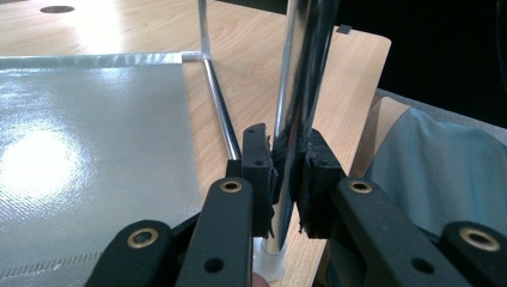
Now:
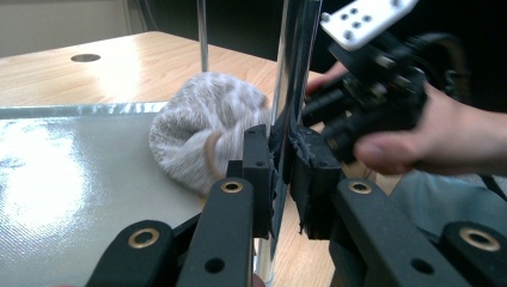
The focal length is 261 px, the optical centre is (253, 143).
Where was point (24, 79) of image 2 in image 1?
out of view
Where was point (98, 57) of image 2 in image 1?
[72, 9]
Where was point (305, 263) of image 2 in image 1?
hidden
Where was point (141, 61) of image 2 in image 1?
[121, 12]
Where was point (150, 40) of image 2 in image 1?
out of view
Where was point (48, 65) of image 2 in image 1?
[13, 16]
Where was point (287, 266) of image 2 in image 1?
hidden
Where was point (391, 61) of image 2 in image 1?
out of view
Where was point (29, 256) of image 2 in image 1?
out of view
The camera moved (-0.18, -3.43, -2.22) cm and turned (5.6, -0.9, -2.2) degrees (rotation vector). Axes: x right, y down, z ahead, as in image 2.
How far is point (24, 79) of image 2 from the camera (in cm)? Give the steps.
Same point in image 1: out of view, so can't triangulate
Depth by eye ~ 38.6 cm
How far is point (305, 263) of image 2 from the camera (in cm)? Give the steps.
Same point in image 1: hidden, so can't triangulate
Depth by eye ~ 18.6 cm
